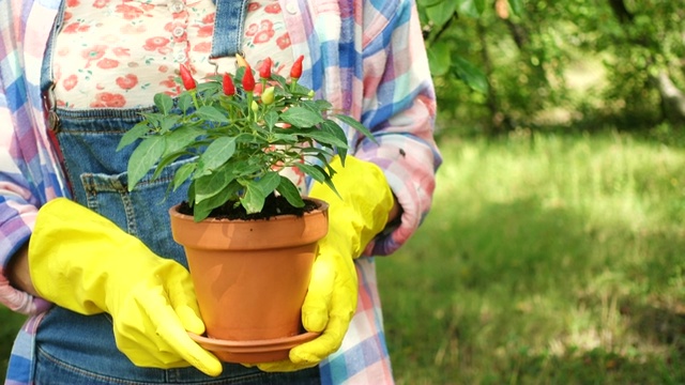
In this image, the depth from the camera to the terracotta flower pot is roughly one hundred forty-two centimetres.
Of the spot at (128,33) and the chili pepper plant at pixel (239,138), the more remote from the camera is the spot at (128,33).
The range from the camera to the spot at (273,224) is one hundred thirty-nine centimetres.
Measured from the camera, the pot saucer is one hundred forty-two centimetres away.
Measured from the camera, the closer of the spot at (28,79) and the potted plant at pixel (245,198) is the potted plant at pixel (245,198).
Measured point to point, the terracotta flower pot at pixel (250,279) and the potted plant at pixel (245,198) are eight centimetres apart.
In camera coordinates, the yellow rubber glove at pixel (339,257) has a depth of one hundred fifty centimetres.
